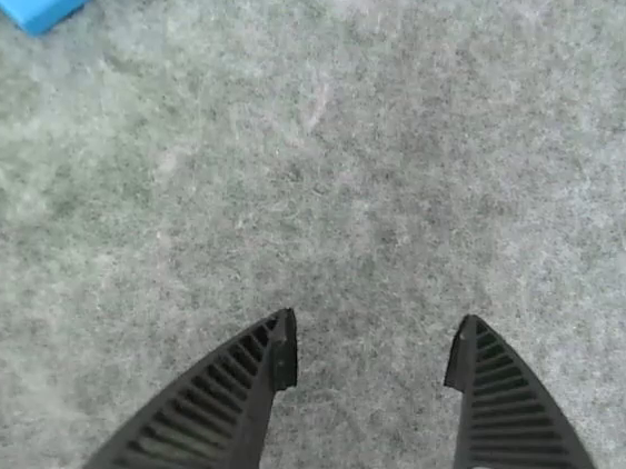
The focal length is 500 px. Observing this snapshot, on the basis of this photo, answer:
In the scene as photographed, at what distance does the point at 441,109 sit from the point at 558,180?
0.146 ft

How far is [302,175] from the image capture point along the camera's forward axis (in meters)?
0.154

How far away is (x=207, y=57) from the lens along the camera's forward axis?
0.523 feet

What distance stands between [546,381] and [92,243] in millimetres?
138

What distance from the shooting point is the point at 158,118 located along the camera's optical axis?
0.154 meters

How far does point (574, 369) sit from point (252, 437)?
0.341 ft

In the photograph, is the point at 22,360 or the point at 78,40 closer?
the point at 22,360

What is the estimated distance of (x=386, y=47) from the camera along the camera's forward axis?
0.543 feet

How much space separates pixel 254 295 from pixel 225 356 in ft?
0.126

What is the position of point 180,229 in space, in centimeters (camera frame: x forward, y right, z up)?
(14.7, -3.8, 0.1)

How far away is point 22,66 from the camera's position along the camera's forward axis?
0.154 m

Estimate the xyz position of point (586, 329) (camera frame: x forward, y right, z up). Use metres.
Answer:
(0.151, 0.084, -0.029)

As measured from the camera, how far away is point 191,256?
0.146 m

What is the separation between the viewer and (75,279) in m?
0.142

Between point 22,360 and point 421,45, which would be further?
point 421,45

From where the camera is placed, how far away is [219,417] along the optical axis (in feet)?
0.308

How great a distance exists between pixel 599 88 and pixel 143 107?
0.150 meters

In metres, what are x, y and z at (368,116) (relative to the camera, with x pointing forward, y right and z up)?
(0.160, 0.018, 0.038)

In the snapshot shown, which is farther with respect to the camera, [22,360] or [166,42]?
[166,42]

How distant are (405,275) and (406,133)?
45 mm

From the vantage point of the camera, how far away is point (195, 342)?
0.141 m
